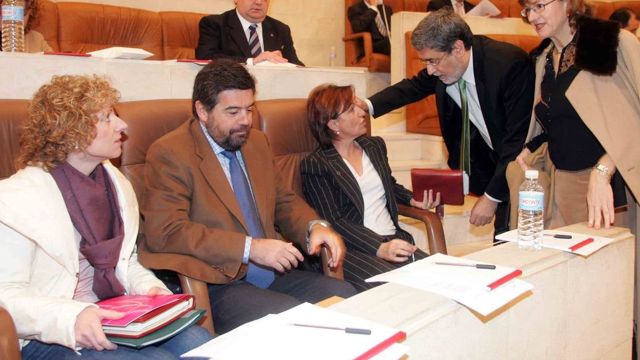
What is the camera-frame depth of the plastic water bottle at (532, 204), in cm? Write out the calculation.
Edges: (532, 169), (529, 249)
Real size across the line of sight ~ 21.4 cm
Size in the image = sqrt((532 - 529)**2 + (249 - 169)**2) = 80 px
Focal length ~ 570 px
Depth = focal length * real size / size in the image = 570 * 21.4 / 80 = 152.5 cm
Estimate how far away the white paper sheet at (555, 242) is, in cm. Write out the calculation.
Edges: (496, 236), (613, 240)
Real size across the line of sight ~ 30.8 cm
Size in the image = sqrt((613 - 496)**2 + (240 - 236)**2) = 117 px
Depth = focal length * real size / size in the image = 570 * 30.8 / 117 = 150.1 cm
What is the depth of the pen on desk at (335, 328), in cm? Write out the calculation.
Edges: (291, 325), (371, 332)
Real size across the line of sight ~ 13.1 cm
Size in the image = sqrt((371 - 291)**2 + (332 - 325)**2) = 80 px
Depth = focal length * real size / size in the image = 570 * 13.1 / 80 = 93.3 cm
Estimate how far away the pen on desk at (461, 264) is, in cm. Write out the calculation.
Edges: (434, 262), (495, 267)
Real size across the line of sight ~ 13.8 cm
Size in the image = sqrt((495 - 434)**2 + (267 - 262)**2) = 61 px
Depth = focal length * real size / size in the image = 570 * 13.8 / 61 = 129.0 cm
